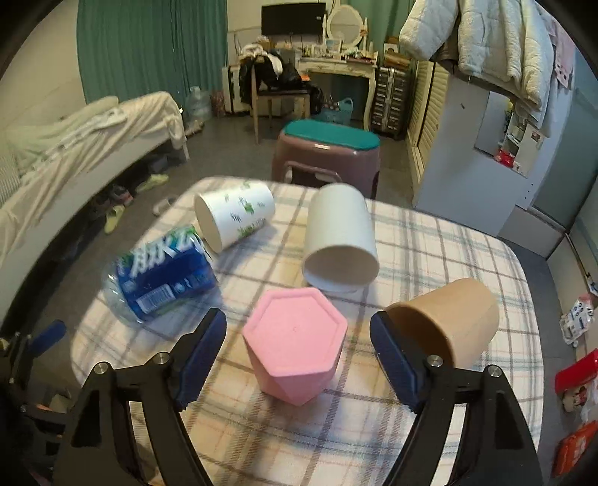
If y coordinates were measured upward from the bottom edge of the photo, which of the white cup at pixel (339, 248) or the brown paper cup at pixel (451, 321) would have the larger y? Return JSON.

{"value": "the white cup"}

In the picture, if the white cup at pixel (339, 248) slid a little to the left, would the sideways gap between the white cup at pixel (339, 248) and the brown paper cup at pixel (451, 321) widen? Return JSON.

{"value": "yes"}

Is the strip of image to the left of the brown paper cup at pixel (451, 321) wider than the strip to its right? Return JSON.

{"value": "yes"}

Under the rule 'ignore the brown paper cup at pixel (451, 321) unless it is the farther of it and the white cup at pixel (339, 248) from the lens', is the brown paper cup at pixel (451, 321) ignored? Return JSON.

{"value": "yes"}

